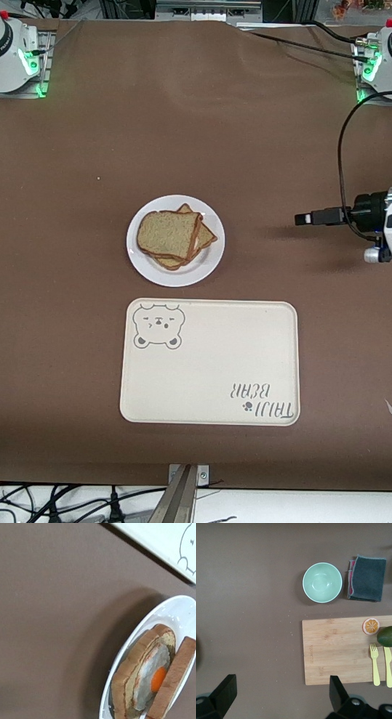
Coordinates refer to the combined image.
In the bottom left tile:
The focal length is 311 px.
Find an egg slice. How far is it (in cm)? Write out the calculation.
Location: (153, 680)
Opposite edges: (135, 708), (164, 645)
Apparent size = √((164 - 135)² + (708 - 645)²) = 69 px
True size ≈ 8.9 cm
Depth = focal length · true size / apparent size = 311 · 8.9 / 69 = 40.1 cm
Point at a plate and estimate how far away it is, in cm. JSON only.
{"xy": [178, 614], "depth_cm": 41.0}
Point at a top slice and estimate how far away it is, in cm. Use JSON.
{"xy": [176, 683], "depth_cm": 35.4}
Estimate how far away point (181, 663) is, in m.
0.35
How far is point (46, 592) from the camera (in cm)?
25.8
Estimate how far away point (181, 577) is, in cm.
42.3
